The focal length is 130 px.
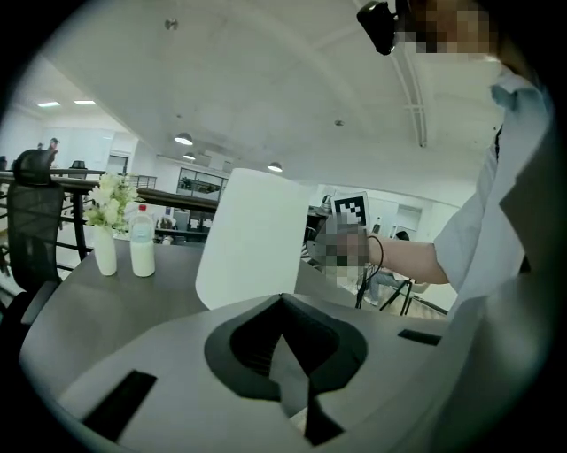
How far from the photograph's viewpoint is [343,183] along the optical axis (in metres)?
3.571

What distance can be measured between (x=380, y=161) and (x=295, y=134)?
8.556 ft

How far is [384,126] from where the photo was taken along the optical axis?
2.198 meters

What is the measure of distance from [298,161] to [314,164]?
823 mm

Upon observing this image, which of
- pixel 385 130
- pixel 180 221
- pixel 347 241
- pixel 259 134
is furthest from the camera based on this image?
pixel 180 221

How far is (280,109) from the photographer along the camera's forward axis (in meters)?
2.747

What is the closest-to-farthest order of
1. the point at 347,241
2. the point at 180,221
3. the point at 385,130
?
1. the point at 347,241
2. the point at 385,130
3. the point at 180,221

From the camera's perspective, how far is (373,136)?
2.709 meters

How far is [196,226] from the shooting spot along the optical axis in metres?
6.602

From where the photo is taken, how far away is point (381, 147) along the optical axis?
2.687 metres

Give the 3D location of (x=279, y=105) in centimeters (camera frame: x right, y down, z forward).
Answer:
(-9.7, -296.1, 262.1)

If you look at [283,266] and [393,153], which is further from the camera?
[393,153]

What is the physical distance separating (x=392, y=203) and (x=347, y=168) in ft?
6.861

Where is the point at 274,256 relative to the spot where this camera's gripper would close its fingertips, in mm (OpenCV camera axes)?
(-18, -20, 33)

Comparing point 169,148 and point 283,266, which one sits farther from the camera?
point 169,148

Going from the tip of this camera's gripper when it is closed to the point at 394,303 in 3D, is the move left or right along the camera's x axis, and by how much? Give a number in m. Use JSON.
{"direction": "right", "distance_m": 1.921}

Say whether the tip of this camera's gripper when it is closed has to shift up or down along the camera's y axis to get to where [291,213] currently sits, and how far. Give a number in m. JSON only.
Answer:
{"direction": "up", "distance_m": 0.067}

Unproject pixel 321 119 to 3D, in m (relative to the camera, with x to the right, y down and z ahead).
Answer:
(0.953, -2.707, 2.774)

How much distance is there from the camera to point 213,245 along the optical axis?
0.494 feet

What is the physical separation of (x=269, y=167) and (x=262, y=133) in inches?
48.22

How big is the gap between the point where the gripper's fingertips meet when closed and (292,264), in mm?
51

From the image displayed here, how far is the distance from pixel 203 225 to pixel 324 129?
7.243 m

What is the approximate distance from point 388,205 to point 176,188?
9.043 m

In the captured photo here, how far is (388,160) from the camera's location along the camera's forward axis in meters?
2.600

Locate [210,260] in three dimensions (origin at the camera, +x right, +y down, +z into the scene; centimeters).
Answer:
(-9.0, 4.3, 15.0)

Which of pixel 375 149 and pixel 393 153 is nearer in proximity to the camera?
pixel 393 153

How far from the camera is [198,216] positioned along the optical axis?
6.609m
